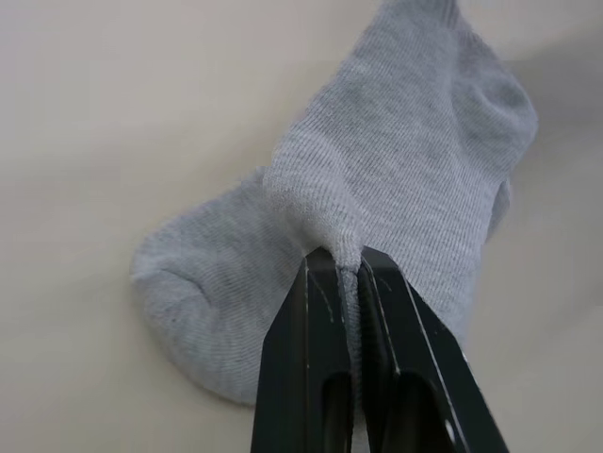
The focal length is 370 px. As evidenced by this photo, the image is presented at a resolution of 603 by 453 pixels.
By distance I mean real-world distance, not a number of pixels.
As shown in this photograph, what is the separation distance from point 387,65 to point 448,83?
0.028 metres

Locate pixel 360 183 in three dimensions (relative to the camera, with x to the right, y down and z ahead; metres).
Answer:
(0.017, -0.012, 0.110)

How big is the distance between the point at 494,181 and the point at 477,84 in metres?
0.038

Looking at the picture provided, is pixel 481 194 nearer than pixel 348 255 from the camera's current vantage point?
No

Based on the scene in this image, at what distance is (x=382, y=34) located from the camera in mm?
129

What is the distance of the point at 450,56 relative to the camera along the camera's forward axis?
141 millimetres

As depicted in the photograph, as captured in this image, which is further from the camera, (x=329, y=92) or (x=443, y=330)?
(x=329, y=92)

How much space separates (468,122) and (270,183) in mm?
85

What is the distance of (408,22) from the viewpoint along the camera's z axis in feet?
0.441

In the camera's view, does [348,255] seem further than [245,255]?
No

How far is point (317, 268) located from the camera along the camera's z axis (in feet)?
0.249

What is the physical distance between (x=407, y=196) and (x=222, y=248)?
65 mm

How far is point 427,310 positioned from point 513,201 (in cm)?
11.3

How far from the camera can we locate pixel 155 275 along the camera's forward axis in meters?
0.123

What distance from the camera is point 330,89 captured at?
4.55 inches

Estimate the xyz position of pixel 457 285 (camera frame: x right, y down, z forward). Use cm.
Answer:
(4.7, 1.8, 11.1)

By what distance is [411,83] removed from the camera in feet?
0.424

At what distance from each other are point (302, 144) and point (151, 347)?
0.261 ft

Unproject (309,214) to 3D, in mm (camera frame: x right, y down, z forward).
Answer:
(2, -3, 90)

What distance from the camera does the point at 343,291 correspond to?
0.246ft

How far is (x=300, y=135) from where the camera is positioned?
0.107 meters
